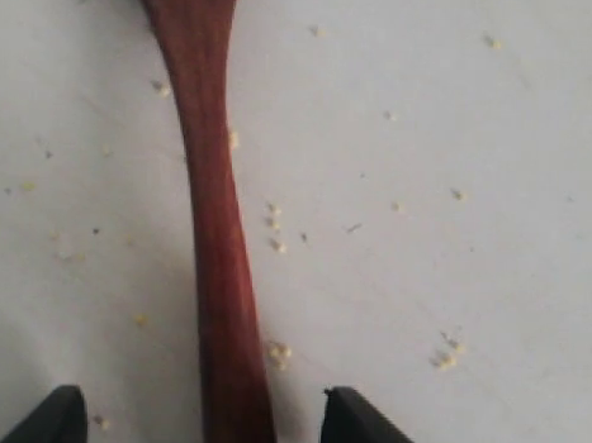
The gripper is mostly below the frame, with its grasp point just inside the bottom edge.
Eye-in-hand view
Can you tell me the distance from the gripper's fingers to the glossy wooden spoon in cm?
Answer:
8.0
